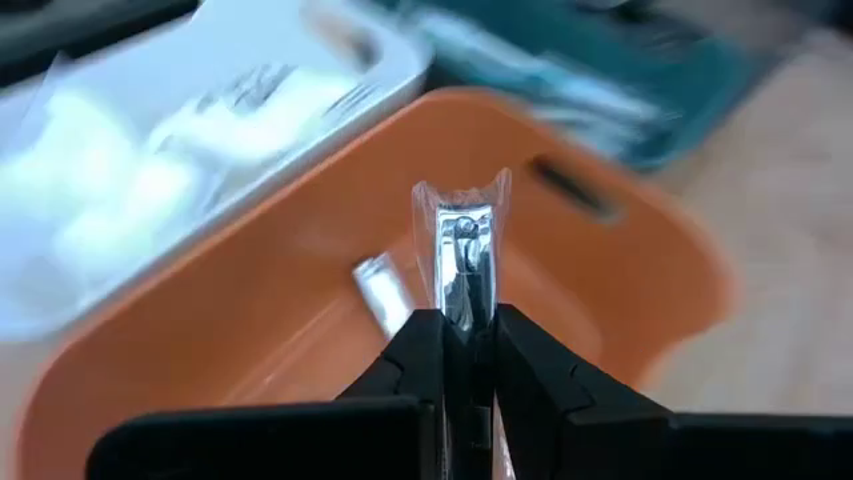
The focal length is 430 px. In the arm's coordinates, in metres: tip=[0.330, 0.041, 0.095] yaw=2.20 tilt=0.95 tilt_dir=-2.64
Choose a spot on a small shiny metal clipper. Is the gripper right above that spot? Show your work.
Small shiny metal clipper: pixel (460, 260)
Going straight down, the gripper lands at: (470, 319)
Offset right in the image ≈ -0.006 m
Offset up in the image ≈ 0.007 m
Image right, in the arm's axes = (cos(yaw), sin(yaw)) = (cos(2.20), sin(2.20)) = (-0.589, 0.808)
Image up, in the arm's axes = (-sin(yaw), cos(yaw)) = (-0.808, -0.589)
Move = offset right × image right + offset up × image up = -0.006 × (-0.589, 0.808) + 0.007 × (-0.808, -0.589) = (-0.002, -0.009) m
Target = tip + move = (0.330, 0.041) + (-0.002, -0.009) = (0.328, 0.032) m
Length of the move = √((-0.002)² + (-0.009)²) = 0.009 m
Lined up (within 0.02 m)? 0.009 < 0.02, so yes
